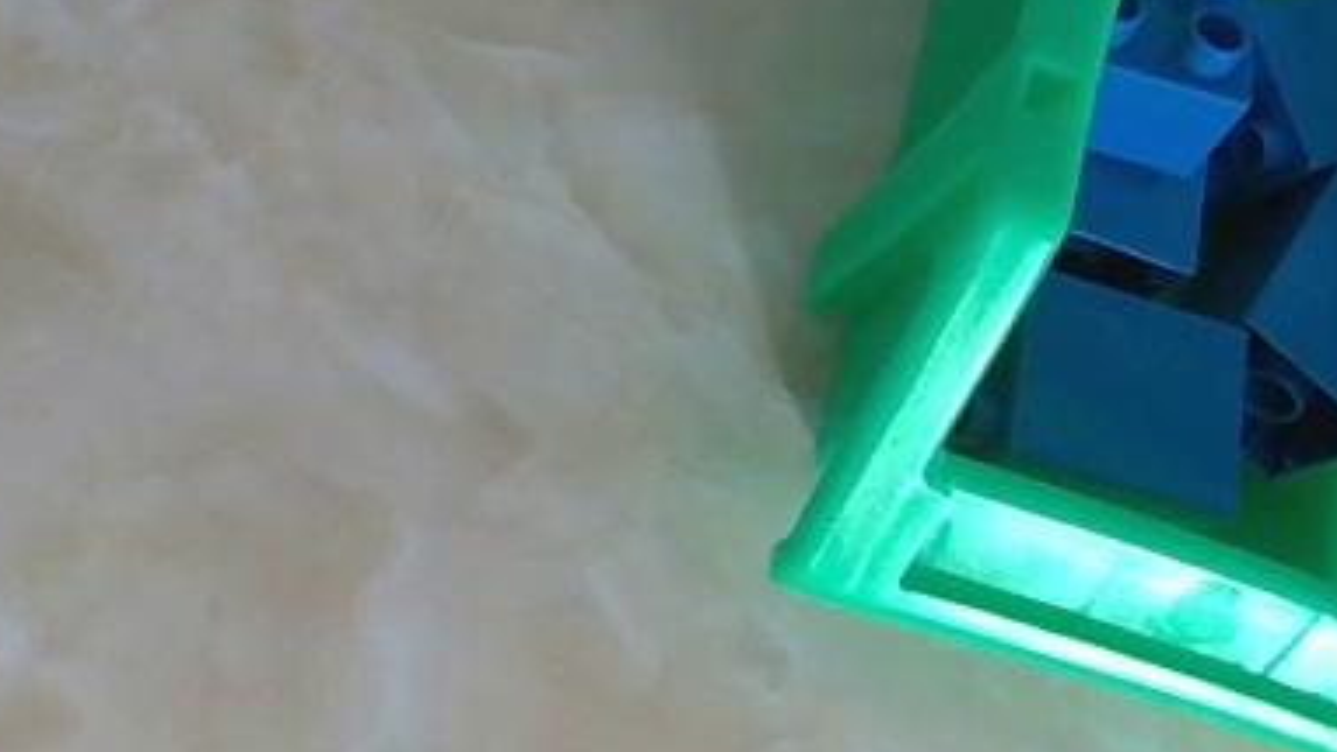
Input: Starting at the middle of the photo, does the path to the blue brick at pixel (x=1132, y=382) head towards or away from the left border?
Output: away from
Input: To centre the blue brick at pixel (x=1132, y=382) by extending the frame, which side should I extend, left or right?
Output: right
